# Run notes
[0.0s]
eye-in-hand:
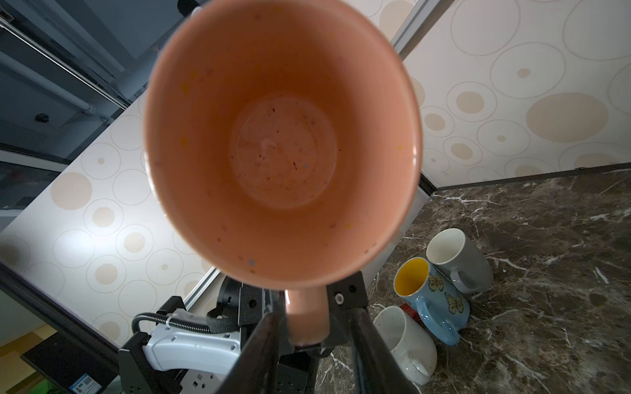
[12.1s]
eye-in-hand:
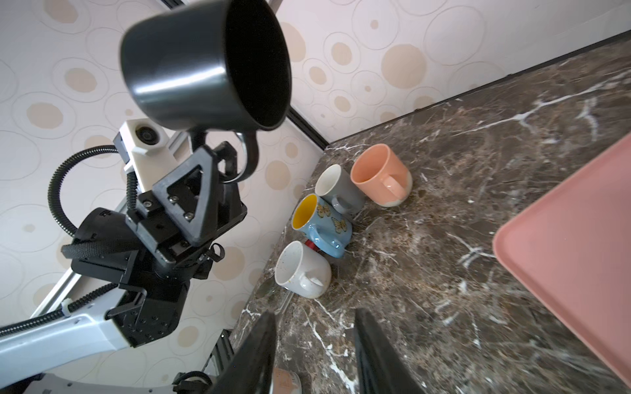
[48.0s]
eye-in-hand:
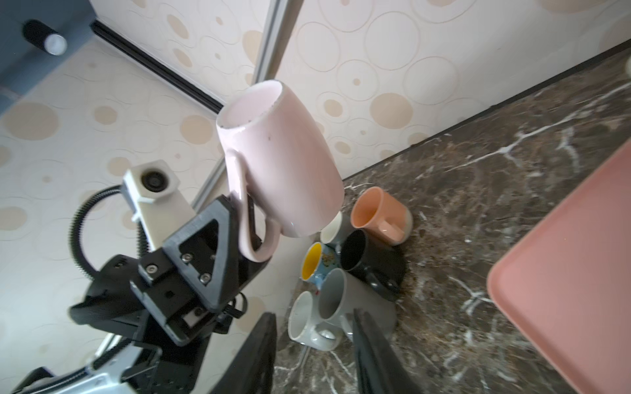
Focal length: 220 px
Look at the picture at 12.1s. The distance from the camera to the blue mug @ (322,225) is seventeen inches.
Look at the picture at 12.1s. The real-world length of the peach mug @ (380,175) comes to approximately five inches.
